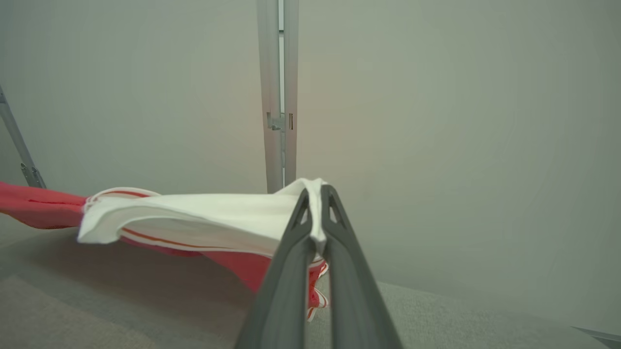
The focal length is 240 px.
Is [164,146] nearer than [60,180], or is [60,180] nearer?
[164,146]

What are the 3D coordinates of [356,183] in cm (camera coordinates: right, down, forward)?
(10.1, 2.2, 53.5)

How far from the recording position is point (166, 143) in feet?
1.992

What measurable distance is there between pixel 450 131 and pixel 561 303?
1.628 feet

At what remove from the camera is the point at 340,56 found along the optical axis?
1.443 feet

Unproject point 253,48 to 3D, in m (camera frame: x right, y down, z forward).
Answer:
(-0.113, -0.248, 0.466)

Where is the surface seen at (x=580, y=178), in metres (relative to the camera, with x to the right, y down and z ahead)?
(0.492, 0.008, 0.414)

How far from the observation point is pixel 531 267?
1.660 feet

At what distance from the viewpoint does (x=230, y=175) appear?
1.972 ft

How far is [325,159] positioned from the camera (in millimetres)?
531

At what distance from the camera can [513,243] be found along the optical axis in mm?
496

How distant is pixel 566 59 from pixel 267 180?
23.30 inches

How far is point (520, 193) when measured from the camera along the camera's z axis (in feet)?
1.486

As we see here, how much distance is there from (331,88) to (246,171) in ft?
0.923

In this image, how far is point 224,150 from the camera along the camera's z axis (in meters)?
0.576

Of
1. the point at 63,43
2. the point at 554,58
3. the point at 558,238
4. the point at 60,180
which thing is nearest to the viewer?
the point at 554,58

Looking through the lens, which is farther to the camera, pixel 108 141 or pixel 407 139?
pixel 108 141

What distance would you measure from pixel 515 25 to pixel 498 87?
94mm

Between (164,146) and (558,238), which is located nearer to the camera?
(558,238)

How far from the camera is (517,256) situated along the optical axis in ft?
1.655

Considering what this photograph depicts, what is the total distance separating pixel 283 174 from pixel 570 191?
0.570m

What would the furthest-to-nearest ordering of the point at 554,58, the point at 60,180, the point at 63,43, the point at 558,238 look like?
1. the point at 60,180
2. the point at 63,43
3. the point at 558,238
4. the point at 554,58

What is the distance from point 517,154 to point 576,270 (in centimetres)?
31.2
